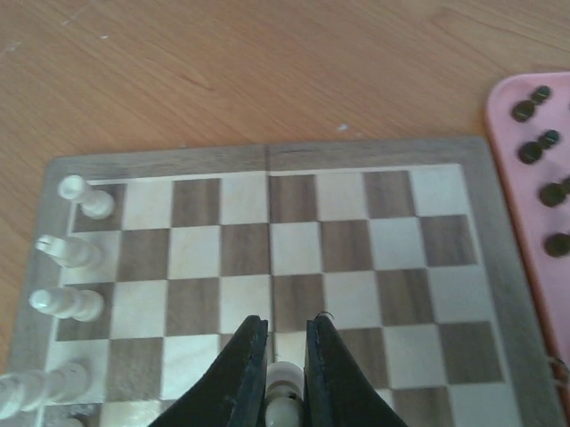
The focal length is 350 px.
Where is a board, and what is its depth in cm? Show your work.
Pixel: (383, 235)
Edge pixels: (27, 281), (525, 281)
Apparent size = 525 − 27 = 498 px
Physical size ≈ 28.5 cm
Distance = focal length × physical size ÷ apparent size = 350 × 28.5 ÷ 498 = 20.0 cm
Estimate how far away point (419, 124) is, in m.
0.257
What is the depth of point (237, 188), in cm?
21.4
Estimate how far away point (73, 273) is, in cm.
19.9
